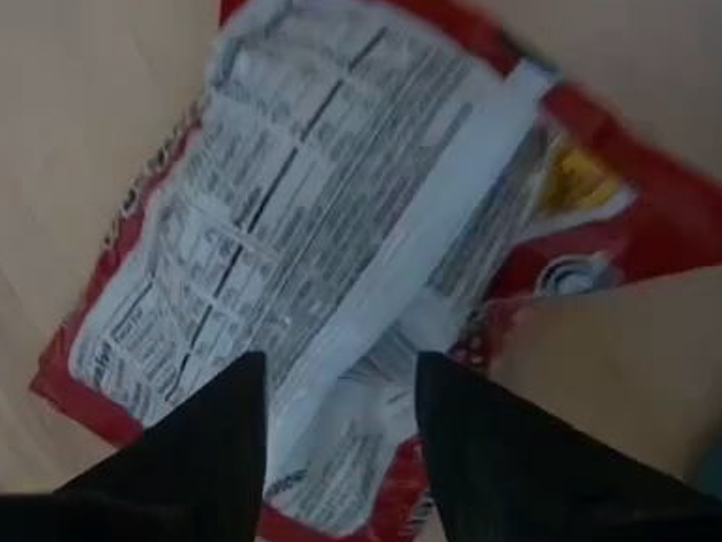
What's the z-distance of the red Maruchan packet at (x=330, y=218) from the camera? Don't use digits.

One hundred twenty millimetres

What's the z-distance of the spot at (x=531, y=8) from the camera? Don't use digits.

One hundred forty-seven millimetres

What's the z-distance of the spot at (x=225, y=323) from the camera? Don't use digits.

One hundred thirty-three millimetres

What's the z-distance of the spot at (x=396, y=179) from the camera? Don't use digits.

One hundred eighteen millimetres

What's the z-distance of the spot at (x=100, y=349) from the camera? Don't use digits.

One hundred fifty-five millimetres

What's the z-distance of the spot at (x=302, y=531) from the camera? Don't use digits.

One hundred seventy-three millimetres

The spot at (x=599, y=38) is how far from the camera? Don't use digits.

One hundred forty-nine millimetres

